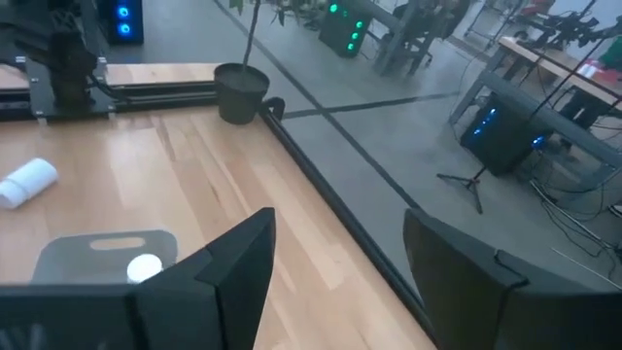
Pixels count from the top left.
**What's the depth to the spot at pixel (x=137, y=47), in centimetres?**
~234.8 cm

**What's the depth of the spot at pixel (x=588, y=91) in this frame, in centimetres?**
~219.1 cm

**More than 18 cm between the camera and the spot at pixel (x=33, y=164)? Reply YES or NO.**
YES

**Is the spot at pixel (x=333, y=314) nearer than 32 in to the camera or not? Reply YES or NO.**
YES

